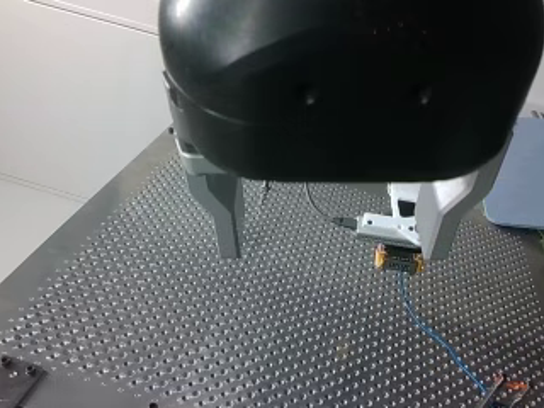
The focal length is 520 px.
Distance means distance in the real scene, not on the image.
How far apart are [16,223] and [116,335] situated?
1378 mm

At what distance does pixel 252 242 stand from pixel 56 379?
0.364 metres

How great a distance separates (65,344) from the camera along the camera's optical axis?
0.620m

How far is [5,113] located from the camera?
184.8 cm

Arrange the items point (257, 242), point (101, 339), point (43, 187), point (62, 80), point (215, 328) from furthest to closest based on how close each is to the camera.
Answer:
point (43, 187) > point (62, 80) > point (257, 242) > point (215, 328) > point (101, 339)

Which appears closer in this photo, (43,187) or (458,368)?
(458,368)

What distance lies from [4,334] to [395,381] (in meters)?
0.481

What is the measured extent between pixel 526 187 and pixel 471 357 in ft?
1.834

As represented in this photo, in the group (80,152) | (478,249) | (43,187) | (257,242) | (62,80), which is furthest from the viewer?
(43,187)

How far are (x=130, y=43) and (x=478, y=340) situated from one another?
1325mm

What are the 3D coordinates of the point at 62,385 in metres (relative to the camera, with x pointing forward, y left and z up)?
(0.573, 0.230, -0.199)

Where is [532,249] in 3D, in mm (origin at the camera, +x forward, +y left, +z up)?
(994, -512, -88)

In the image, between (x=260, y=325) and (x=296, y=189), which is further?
(x=296, y=189)

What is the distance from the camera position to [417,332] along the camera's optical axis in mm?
742

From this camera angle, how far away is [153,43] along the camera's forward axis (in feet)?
5.228

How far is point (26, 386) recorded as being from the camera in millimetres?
561

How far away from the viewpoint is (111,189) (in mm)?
897

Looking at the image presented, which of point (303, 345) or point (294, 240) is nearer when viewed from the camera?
point (303, 345)

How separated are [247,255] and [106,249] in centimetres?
21.0

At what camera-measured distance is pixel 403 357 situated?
2.287 feet

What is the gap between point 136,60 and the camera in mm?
1634

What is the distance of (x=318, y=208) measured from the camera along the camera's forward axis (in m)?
0.970

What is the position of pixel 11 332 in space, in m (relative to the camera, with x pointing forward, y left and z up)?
(0.620, 0.306, -0.151)
